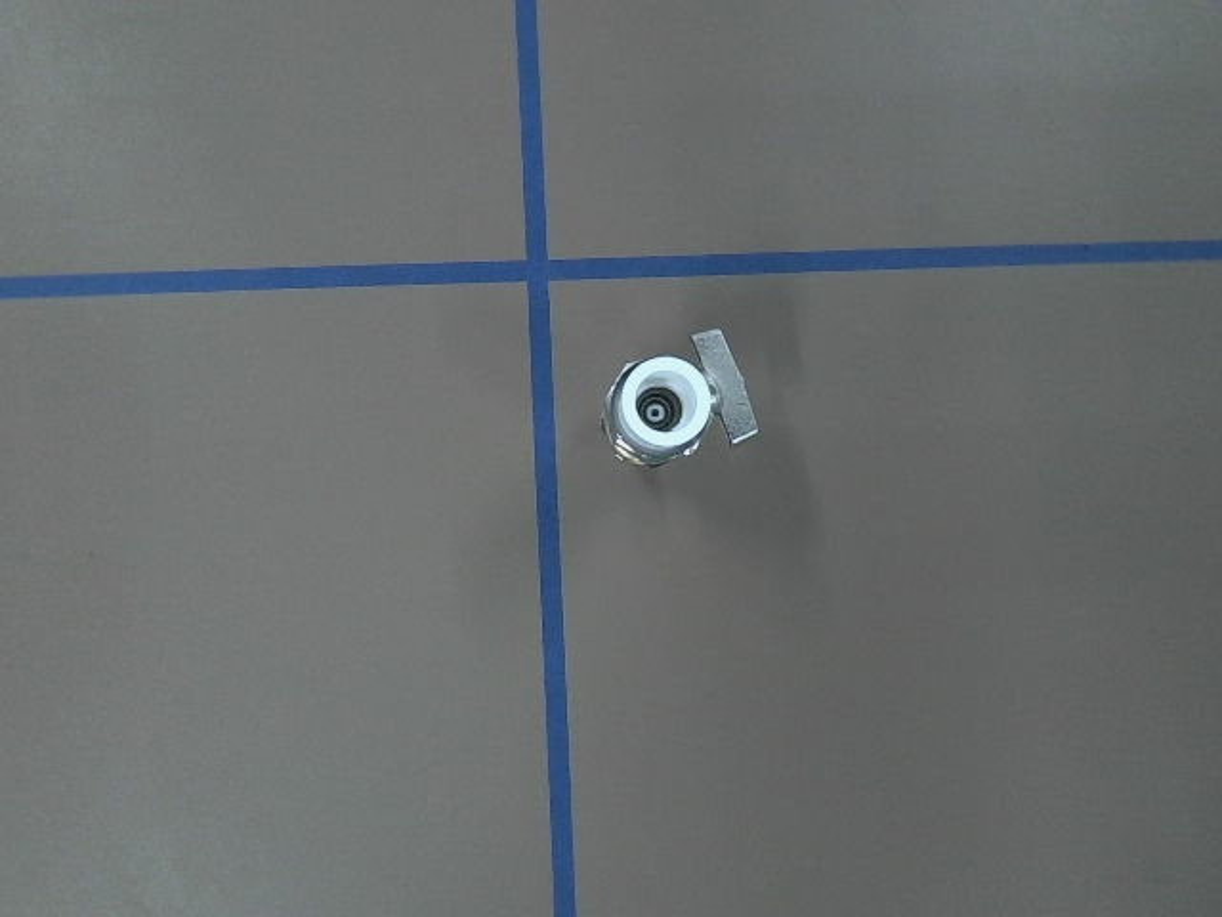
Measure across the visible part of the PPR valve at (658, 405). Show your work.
Real size: about 6.4 cm
Edge pixels: (601, 423), (744, 380)
Size in the image = sqrt((744 - 601)^2 + (423 - 380)^2) = 149 px
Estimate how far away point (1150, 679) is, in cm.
43.0
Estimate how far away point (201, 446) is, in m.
0.407
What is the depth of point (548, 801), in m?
0.412
